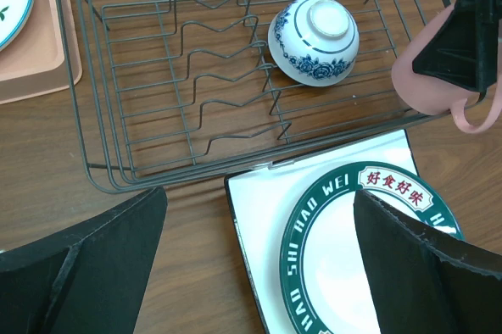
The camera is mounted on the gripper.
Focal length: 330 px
**Question:** Which side of the dish rack located at (x=189, y=92) are the gripper jaws on in the image, right or left?
**Answer:** right

**Question:** Measured from the gripper's fingertips, which is closer: the round lettered-rim plate located at (x=325, y=287) or the mug located at (x=430, y=96)?
**Answer:** the round lettered-rim plate

**Question:** What sideways direction in this view does the bowl located at (x=314, y=37) need to be moved for it to be in line with the gripper?
**Answer:** left

**Question:** In the image, going from the bowl located at (x=314, y=37) to the round lettered-rim plate located at (x=325, y=287), is the direction up or down?
**Answer:** down

**Question:** Down or up in the picture: which way must the bowl located at (x=314, y=37) go to end up at the dish rack located at (x=189, y=92)?
**Answer:** down

